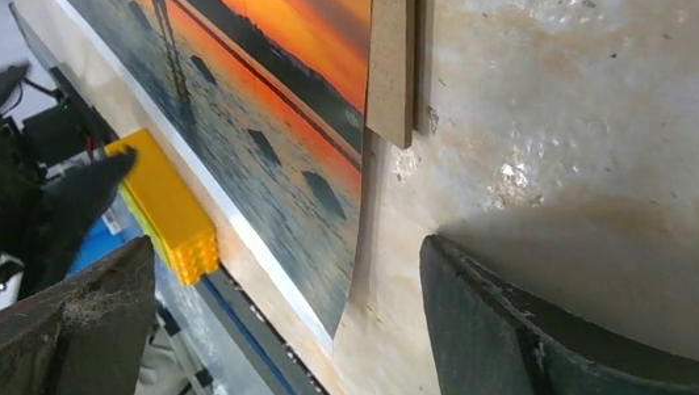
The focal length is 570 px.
1. Which of these two is further from the camera: the point at <300, 37>, the point at <603, 375>?
point at <300, 37>
2. Which of these two is further from the camera: the point at <54, 207>, the point at <8, 75>?
point at <54, 207>
3. Which of these two is further from the camera: the point at <262, 63>, the point at <101, 301>?
point at <262, 63>
